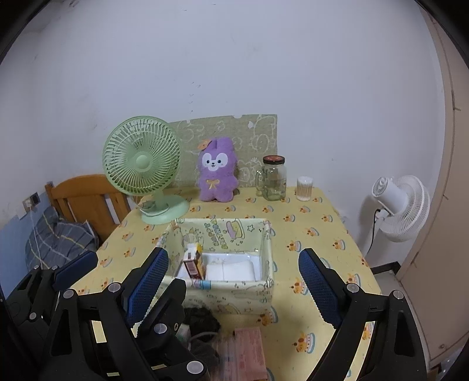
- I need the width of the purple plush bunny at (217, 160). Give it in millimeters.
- ~120 millimeters
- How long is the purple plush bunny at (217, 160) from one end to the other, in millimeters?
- ~224 millimeters
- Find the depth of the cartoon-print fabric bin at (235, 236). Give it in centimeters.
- ~36 centimeters
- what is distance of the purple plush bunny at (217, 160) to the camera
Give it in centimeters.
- ~59 centimeters
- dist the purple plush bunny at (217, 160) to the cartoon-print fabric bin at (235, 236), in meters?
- ~0.31 meters
